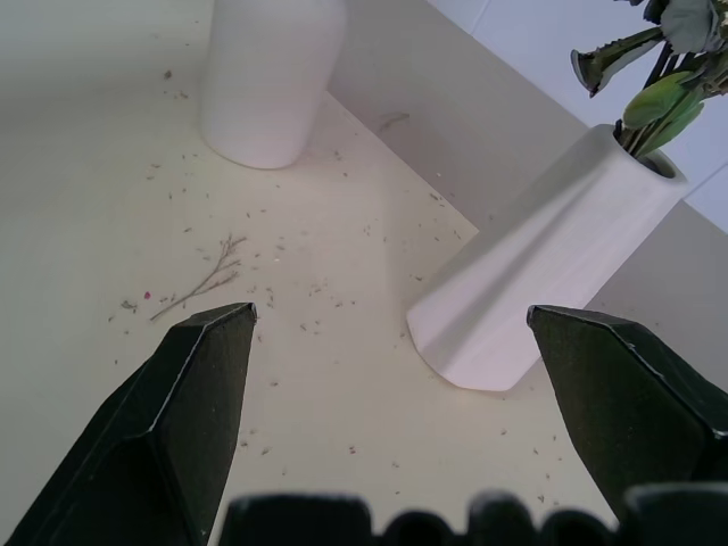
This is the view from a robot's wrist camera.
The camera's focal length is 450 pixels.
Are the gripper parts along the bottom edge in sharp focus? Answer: The dark parts along the very bottom edge look blurry and out of focus.
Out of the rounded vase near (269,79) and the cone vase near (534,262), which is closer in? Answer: the cone vase
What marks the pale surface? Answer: It is speckled with scattered small, dark bits of debris.
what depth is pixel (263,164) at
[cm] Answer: 30.5cm
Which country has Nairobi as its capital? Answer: Kenya
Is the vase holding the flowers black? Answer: No, the vase holding the flowers is white.
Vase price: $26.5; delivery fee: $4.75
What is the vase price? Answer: $26.5
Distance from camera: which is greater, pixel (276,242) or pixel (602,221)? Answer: pixel (276,242)
